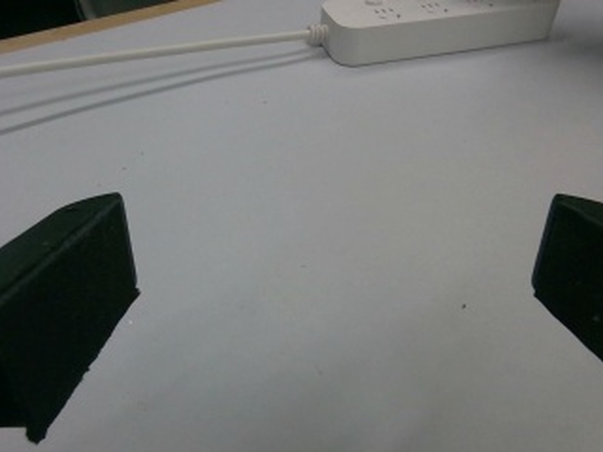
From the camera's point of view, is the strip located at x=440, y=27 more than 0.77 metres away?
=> No
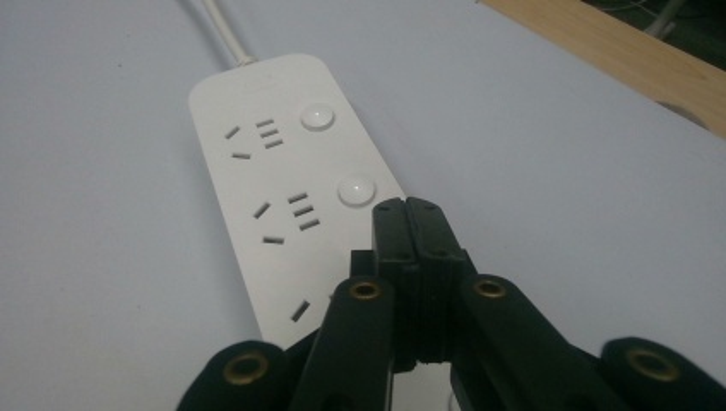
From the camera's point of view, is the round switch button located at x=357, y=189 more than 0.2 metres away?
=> No
